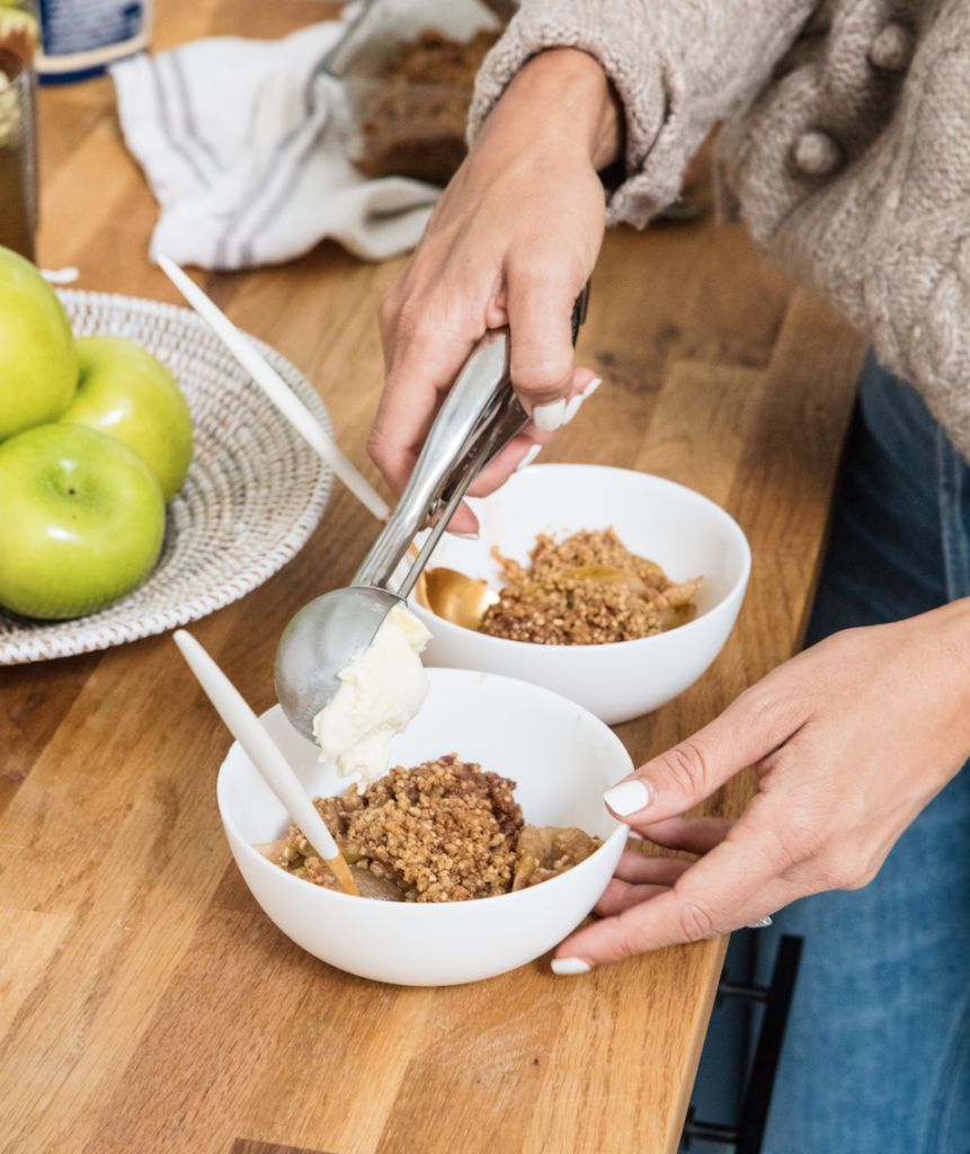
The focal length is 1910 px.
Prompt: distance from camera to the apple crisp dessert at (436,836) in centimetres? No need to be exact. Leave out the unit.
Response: 67

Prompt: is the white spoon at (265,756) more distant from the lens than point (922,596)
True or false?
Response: false

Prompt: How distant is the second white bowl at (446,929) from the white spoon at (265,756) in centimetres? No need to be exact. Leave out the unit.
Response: 8

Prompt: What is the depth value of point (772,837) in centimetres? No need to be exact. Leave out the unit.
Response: 66

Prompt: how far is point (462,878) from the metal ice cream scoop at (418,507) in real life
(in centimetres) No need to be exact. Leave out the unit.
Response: 14

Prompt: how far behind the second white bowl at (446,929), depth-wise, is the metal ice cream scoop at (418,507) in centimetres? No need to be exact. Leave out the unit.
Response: 9

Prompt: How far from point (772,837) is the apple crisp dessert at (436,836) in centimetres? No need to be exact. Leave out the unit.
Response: 12

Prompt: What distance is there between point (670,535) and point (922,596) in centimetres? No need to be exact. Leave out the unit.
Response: 21

